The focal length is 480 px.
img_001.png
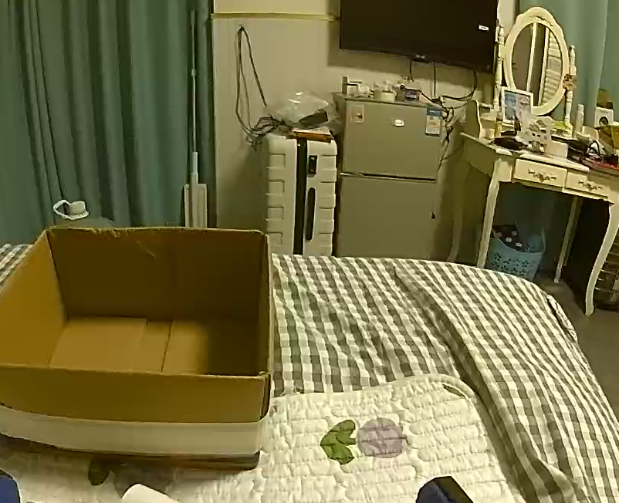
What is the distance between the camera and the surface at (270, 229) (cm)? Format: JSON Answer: {"result_cm": 187}
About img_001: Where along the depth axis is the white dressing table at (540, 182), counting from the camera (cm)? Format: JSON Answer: {"result_cm": 180}
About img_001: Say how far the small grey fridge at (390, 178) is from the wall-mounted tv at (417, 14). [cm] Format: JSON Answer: {"result_cm": 79}
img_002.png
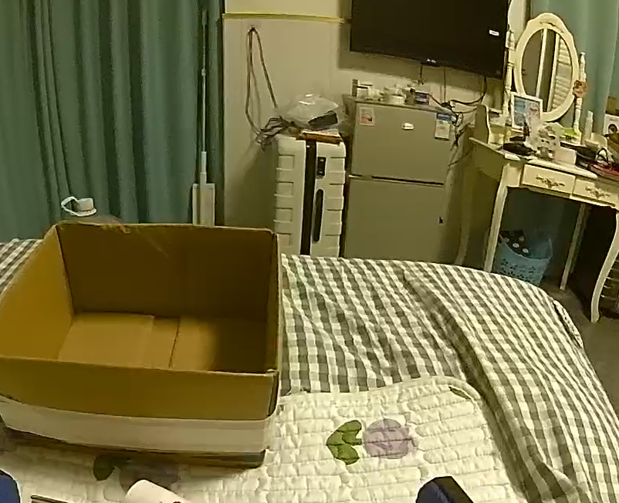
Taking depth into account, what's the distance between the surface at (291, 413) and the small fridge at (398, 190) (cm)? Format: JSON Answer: {"result_cm": 158}
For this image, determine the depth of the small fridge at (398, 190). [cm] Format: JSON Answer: {"result_cm": 188}
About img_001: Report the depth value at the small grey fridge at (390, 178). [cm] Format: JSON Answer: {"result_cm": 187}
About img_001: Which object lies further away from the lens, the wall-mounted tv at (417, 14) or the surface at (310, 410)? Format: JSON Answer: {"result": "wall-mounted tv at (417, 14)"}
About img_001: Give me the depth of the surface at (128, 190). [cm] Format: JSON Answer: {"result_cm": 223}
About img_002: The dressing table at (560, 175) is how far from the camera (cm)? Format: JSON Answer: {"result_cm": 177}
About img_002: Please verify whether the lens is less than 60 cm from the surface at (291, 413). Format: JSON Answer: {"result": true}
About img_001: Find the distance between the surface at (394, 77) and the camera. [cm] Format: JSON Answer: {"result_cm": 206}
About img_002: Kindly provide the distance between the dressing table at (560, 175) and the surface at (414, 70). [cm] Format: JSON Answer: {"result_cm": 78}
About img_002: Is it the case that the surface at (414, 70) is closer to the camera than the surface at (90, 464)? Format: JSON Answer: {"result": false}
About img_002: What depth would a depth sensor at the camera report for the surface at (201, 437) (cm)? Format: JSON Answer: {"result_cm": 31}
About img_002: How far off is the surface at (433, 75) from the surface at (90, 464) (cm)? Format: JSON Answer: {"result_cm": 213}
